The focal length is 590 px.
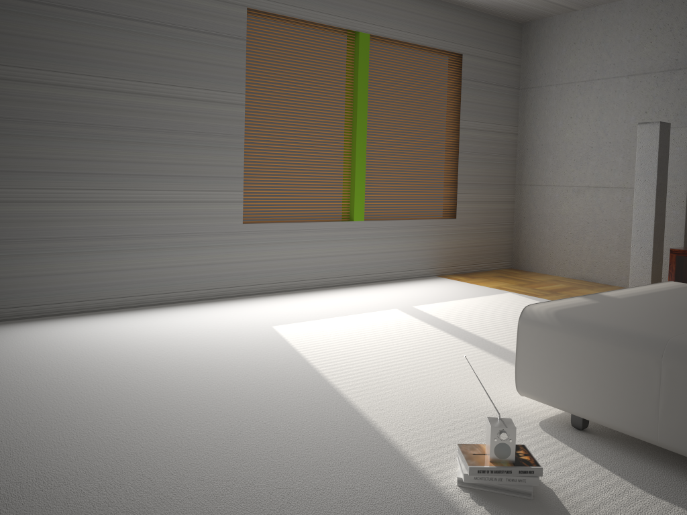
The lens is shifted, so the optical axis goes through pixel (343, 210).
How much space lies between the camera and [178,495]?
80.0 inches

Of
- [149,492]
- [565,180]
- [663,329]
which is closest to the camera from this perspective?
[149,492]

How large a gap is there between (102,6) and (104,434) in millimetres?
3360

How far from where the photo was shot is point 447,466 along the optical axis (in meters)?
2.30

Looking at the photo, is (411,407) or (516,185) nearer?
(411,407)

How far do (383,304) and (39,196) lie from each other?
2.89 m

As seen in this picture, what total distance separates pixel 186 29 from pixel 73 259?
207 centimetres

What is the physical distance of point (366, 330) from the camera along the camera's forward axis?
4.33m

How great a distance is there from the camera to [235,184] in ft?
17.4

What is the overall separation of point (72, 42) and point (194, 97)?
3.34ft

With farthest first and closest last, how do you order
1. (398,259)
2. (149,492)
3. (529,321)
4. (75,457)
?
(398,259) > (529,321) > (75,457) > (149,492)

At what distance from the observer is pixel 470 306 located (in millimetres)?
5258

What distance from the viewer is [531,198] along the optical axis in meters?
7.46

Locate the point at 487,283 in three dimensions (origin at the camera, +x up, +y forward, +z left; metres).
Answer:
(-0.81, 6.47, -1.57)

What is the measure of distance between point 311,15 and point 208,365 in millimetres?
3585

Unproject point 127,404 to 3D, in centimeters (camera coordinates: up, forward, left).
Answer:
(-92, 282, 103)

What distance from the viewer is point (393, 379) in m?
3.28

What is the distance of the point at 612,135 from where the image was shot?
21.6ft

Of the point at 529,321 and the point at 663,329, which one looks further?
the point at 529,321

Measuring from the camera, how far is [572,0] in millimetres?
6553

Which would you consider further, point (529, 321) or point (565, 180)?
point (565, 180)

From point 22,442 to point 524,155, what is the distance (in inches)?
255

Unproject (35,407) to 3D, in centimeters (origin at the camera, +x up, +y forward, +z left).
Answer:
(-92, 275, 143)
